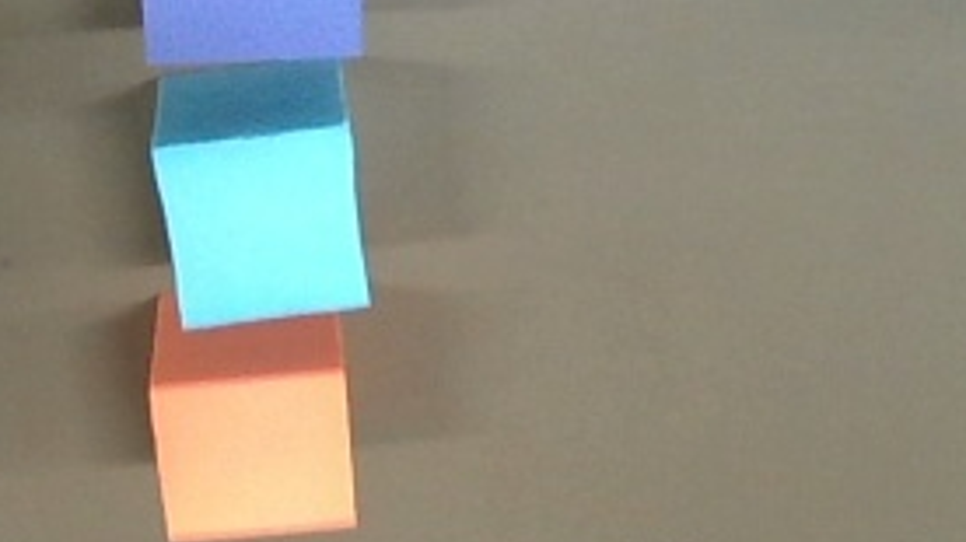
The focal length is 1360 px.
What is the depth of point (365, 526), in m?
0.516
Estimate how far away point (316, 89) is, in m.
0.415
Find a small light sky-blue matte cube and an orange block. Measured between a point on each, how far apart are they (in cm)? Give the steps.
Small light sky-blue matte cube: at (253, 152), depth ≈ 39.3 cm
Orange block: at (246, 396), depth ≈ 42.2 cm
Offset in the image plane ≈ 7.8 cm
Depth offset = 42.2 − 39.3 = 2.9 cm
Straight-line distance = √(offset in the image plane² + depth offset²) = √(7.8² + 2.9²) = 8.3 cm
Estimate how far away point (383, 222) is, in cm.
46.6
